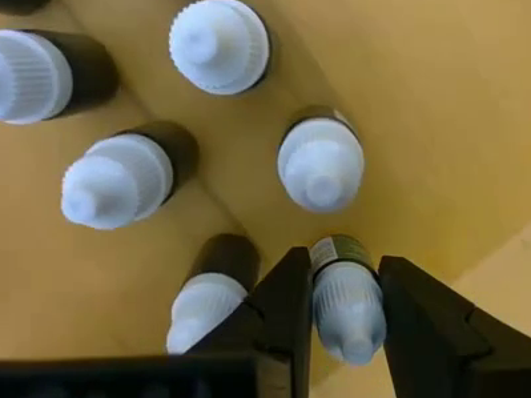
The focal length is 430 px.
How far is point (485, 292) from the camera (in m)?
0.135
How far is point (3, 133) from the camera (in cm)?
11.7
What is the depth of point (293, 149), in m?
0.081
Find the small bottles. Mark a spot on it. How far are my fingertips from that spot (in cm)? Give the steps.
Where the fingertips would meet: pixel (351, 270), depth ≈ 11.0 cm
Small bottles: pixel (321, 164), depth ≈ 7.7 cm
Forward = object depth − fingertip depth = 7.7 − 11.0 = -3.3 cm
Right of the fingertips ≈ -0.8 cm
Down from the fingertips ≈ -2.5 cm
Straight-line distance = √(forward² + right² + down²) = √((-3.3)² + (-0.8)² + (-2.5)²) = 4.2 cm
